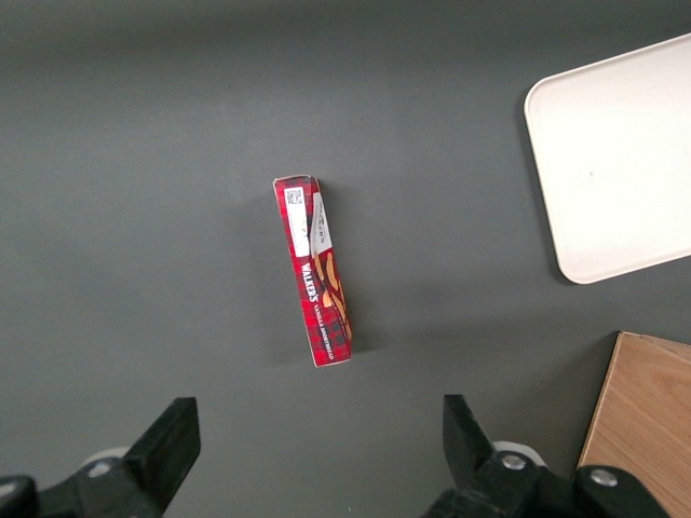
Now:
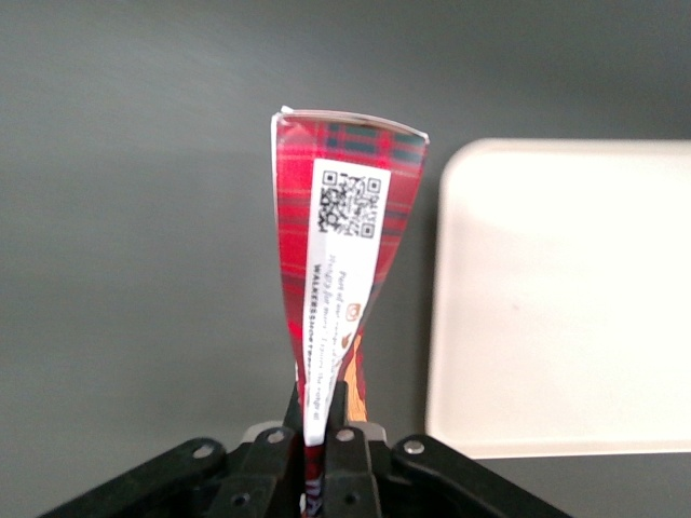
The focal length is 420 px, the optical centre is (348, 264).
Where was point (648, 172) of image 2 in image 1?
[648, 66]
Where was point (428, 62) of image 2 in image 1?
[495, 49]
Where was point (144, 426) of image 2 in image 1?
[383, 315]
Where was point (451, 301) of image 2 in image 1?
[550, 181]
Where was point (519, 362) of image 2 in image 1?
[607, 209]
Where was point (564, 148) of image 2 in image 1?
[589, 70]
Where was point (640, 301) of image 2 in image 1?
[675, 146]
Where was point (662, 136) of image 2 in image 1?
[649, 43]
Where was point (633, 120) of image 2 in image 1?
[627, 40]
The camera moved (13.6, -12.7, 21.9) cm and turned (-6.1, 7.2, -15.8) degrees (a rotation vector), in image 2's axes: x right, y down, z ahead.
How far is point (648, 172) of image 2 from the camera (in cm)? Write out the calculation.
Same point in image 1: (648, 66)
Lens distortion: small
Without the rotation = (648, 66) rotated by (6.1, -7.2, 15.8) degrees = (631, 110)
Disparity in y = 110 - 172 = -62 px
Pixels from centre = 110 - 264 = -154 px
Depth = (focal length * move down - pixels from centre * move ahead) / disparity = (420 * (-12.7) - (-154) * 21.9) / (-62) = (-5334 - (-3372.6)) / (-62) = -1961.4 / (-62) = 31.6 cm
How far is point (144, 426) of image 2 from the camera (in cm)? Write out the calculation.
Same point in image 1: (383, 315)
Lens distortion: small
Without the rotation = (383, 315) rotated by (6.1, -7.2, 15.8) degrees = (322, 271)
Disparity in x = 322 - 144 = 178 px
Pixels from centre = 322 - 348 = -26 px
Depth = (focal length * move right - pixels from centre * move ahead) / disparity = (420 * 13.6 - (-26) * 21.9) / 178 = (5712 - (-569.4)) / 178 = 6281.4 / 178 = 35.3 cm
